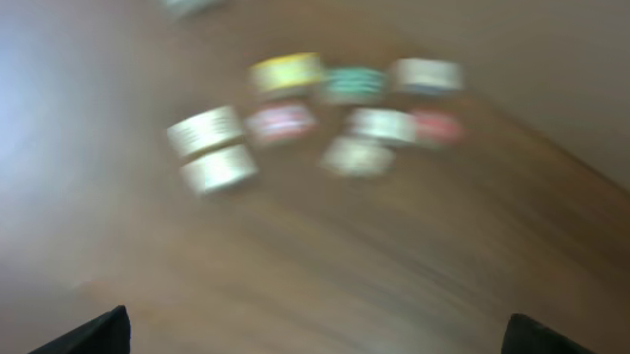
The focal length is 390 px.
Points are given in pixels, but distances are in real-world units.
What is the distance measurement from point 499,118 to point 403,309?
0.28 m

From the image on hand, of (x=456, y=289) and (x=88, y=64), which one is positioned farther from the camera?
(x=456, y=289)

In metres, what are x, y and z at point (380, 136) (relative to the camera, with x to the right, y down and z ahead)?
(0.074, -0.046, 0.440)

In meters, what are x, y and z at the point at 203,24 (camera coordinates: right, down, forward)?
(-0.116, -0.159, 0.408)

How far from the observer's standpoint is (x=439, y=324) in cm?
42.9

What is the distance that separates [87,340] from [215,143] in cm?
31.7

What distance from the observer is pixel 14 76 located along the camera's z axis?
0.35 meters

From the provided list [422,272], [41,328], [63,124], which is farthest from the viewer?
[422,272]

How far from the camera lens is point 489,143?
1.619ft

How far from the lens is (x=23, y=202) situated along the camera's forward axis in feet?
1.09

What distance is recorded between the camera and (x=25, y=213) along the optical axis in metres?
0.33

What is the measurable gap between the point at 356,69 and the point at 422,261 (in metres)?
0.23

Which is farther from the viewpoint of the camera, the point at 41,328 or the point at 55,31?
the point at 55,31

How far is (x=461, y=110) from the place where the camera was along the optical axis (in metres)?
0.49

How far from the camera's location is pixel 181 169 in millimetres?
377

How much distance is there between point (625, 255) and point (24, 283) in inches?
28.09

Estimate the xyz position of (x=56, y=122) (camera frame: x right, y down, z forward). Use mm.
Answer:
(-235, -50, 351)

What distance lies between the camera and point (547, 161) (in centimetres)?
51.7

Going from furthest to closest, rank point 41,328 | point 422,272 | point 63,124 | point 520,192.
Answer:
1. point 520,192
2. point 422,272
3. point 63,124
4. point 41,328

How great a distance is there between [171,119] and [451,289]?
0.36 m

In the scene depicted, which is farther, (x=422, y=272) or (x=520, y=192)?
(x=520, y=192)

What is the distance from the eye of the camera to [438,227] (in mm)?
450

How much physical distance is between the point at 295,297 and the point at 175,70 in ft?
0.84
